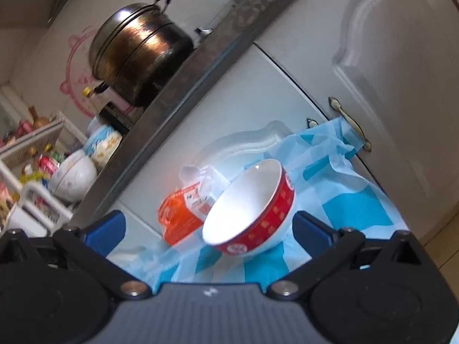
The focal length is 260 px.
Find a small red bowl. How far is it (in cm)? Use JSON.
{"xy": [244, 233], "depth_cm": 20.8}
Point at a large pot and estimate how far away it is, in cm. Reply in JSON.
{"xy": [137, 49], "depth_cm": 53.3}
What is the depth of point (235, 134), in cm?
41.9
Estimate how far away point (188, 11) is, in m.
0.80
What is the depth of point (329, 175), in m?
0.24
